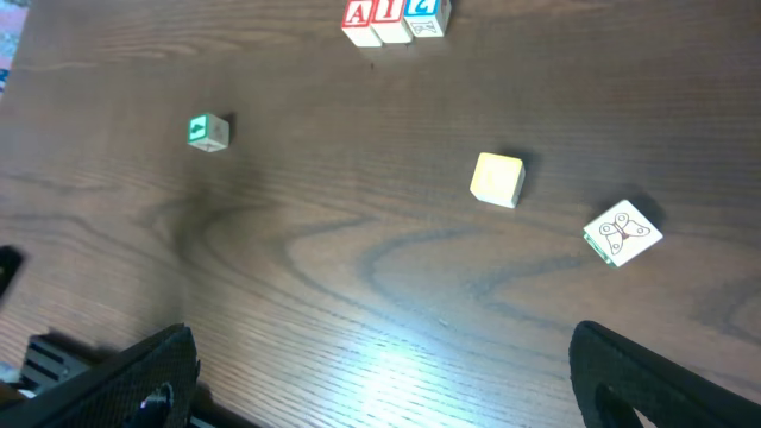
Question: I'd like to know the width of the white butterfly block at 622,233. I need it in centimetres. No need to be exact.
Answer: 3

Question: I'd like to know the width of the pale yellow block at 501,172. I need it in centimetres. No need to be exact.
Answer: 3

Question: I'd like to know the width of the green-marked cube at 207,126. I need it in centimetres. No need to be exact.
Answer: 4

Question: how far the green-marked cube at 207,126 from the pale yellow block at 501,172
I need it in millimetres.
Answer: 300

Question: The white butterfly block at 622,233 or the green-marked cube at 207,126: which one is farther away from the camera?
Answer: green-marked cube

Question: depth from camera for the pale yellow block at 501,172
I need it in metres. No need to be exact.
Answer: 0.26

